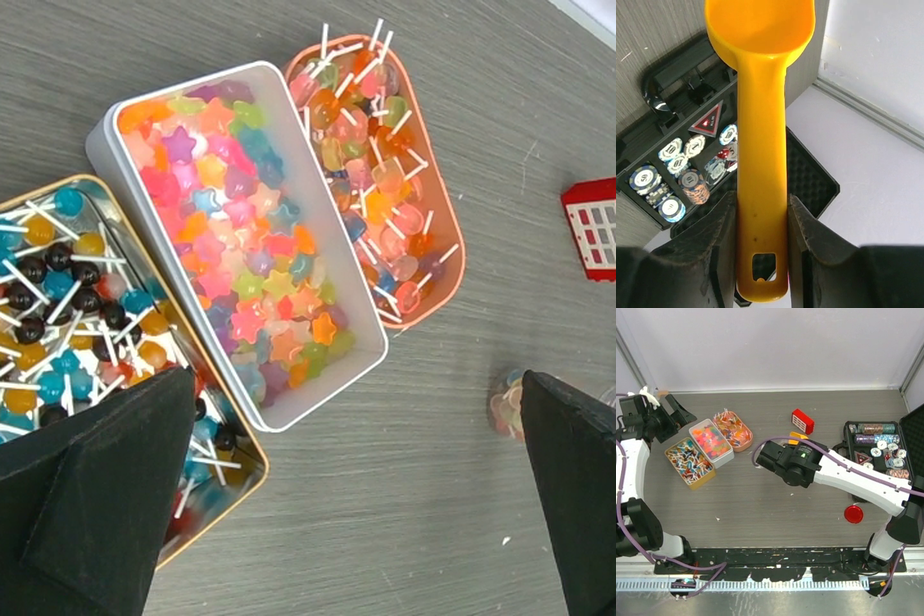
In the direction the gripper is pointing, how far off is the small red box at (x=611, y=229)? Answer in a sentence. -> The gripper's remaining advance to be level with the small red box at (x=611, y=229) is 31.1cm.
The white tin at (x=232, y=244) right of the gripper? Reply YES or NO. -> NO
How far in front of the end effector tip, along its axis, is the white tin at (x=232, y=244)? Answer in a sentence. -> The approach-axis offset between the TCP and the white tin at (x=232, y=244) is 16.8cm.
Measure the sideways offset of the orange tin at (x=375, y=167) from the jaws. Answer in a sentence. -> Lining my fingers up with the orange tin at (x=375, y=167) takes a sideways move of 1.0cm to the right.
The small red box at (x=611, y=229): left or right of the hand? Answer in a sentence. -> Relative to the end effector, the small red box at (x=611, y=229) falls on the right.
